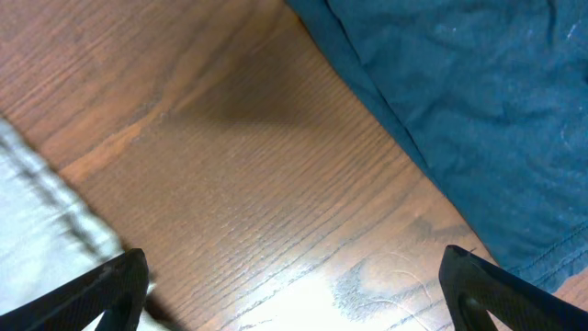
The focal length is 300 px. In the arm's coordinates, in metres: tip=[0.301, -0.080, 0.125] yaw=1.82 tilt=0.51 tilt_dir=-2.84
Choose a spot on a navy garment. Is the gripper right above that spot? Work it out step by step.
Navy garment: pixel (464, 69)
Spot straight below the gripper: (297, 223)
Error right in the image ≈ 0.129 m
Error up in the image ≈ 0.119 m
Image right, in the arm's axes = (cos(yaw), sin(yaw)) = (cos(1.82), sin(1.82)) = (-0.247, 0.969)
Image up, in the arm's axes = (-sin(yaw), cos(yaw)) = (-0.969, -0.247)
Move = error right × image right + error up × image up = 0.129 × (-0.247, 0.969) + 0.119 × (-0.969, -0.247) = (-0.147, 0.096) m
Target = tip + move = (0.301, -0.080) + (-0.147, 0.096) = (0.154, 0.016) m
Distance to move = √((-0.147)² + 0.096²) = 0.176 m
Lined up (within 0.02 m)? 0.176 ≥ 0.02, so no
